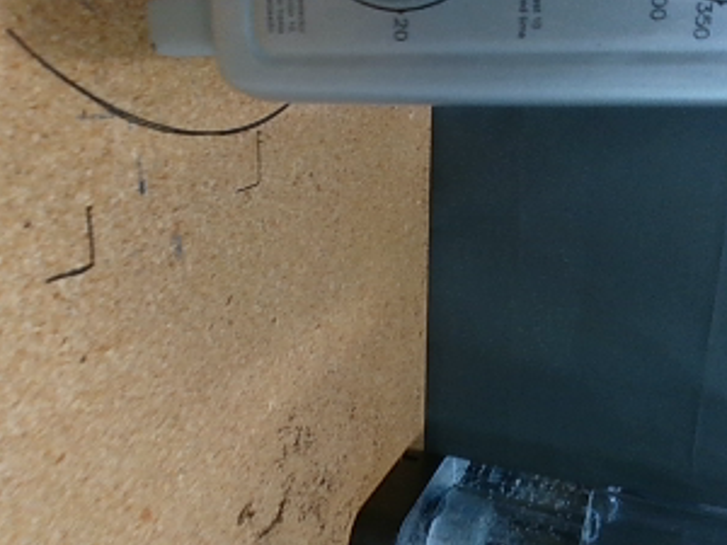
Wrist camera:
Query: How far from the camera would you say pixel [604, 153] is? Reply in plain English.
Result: Pixel [604, 153] appears at a camera distance of 47.8 cm.
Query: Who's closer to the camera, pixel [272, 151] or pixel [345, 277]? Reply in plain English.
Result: Of pixel [272, 151] and pixel [345, 277], the camera is closer to pixel [272, 151].
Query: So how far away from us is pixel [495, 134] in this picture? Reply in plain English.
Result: The camera sees pixel [495, 134] at a depth of 50.4 cm.
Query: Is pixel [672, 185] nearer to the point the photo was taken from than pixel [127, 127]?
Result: no
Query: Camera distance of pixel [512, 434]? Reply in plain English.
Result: The distance from the camera to pixel [512, 434] comes out to 55.8 cm.
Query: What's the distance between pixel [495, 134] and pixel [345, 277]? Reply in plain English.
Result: From pixel [495, 134] to pixel [345, 277] it is 16.6 cm.
